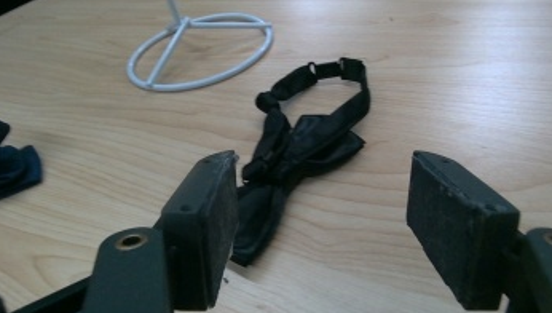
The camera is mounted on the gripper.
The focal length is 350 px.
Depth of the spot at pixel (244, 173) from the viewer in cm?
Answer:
I'd estimate 17.6 cm.
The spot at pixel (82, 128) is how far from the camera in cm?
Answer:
Maybe 27.2 cm.
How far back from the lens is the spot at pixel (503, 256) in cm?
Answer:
Estimated at 6.7 cm.
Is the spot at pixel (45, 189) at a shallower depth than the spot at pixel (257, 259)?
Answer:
no
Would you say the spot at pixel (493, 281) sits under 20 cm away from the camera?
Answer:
yes
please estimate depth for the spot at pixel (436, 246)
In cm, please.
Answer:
Maybe 8.4 cm.
